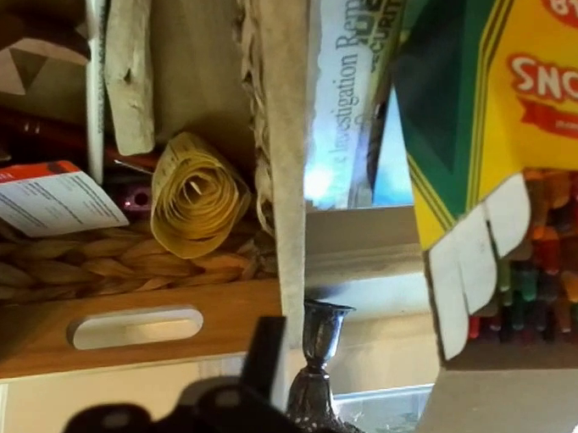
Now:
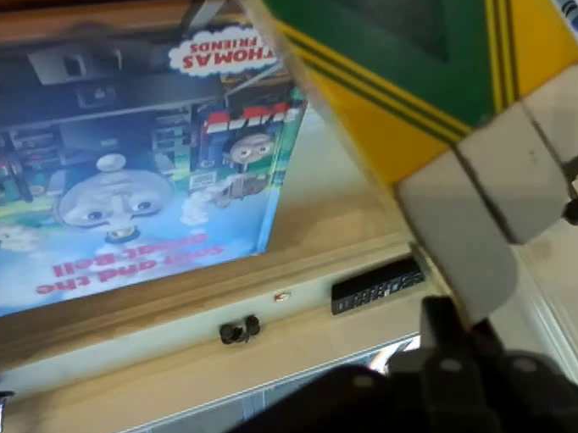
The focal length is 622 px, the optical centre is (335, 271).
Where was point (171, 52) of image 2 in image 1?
out of view
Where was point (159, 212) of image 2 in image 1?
out of view
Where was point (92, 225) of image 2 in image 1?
hidden
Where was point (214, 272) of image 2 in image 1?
out of view
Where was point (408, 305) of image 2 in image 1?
out of view
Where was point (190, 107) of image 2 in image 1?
out of view
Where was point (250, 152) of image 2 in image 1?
out of view
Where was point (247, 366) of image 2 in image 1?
out of view
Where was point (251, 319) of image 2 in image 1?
out of view
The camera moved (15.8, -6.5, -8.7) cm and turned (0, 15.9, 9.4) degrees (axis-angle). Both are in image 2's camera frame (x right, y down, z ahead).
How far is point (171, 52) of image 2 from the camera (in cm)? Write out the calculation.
Same point in image 1: out of view, so can't triangulate
Depth ≈ 27.8 cm
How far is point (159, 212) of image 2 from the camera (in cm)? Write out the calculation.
Same point in image 1: out of view, so can't triangulate
Depth ≈ 39.1 cm
